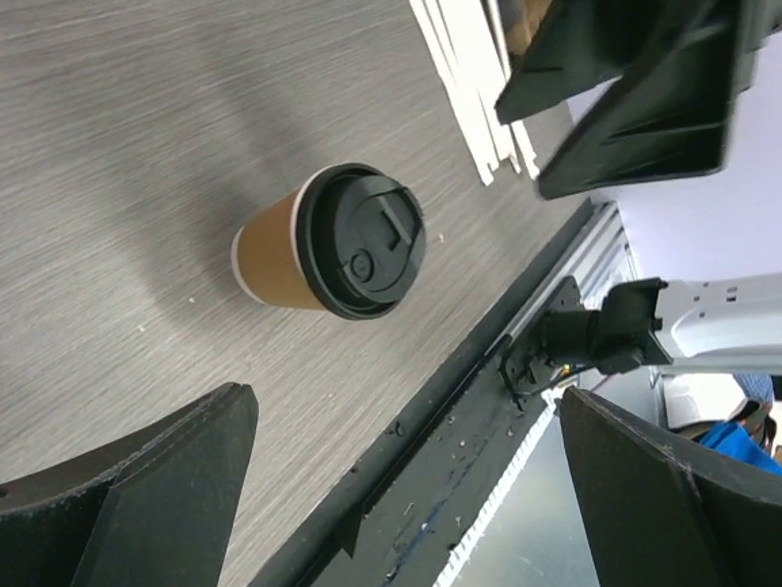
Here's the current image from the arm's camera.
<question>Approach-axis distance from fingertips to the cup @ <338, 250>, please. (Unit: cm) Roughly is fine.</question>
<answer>12 cm</answer>
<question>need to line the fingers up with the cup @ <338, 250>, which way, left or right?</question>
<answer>left</answer>
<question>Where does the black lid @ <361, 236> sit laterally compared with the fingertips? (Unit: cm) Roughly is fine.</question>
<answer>left: 3 cm</answer>
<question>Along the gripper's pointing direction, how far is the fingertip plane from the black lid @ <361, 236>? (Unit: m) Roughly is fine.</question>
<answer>0.14 m</answer>
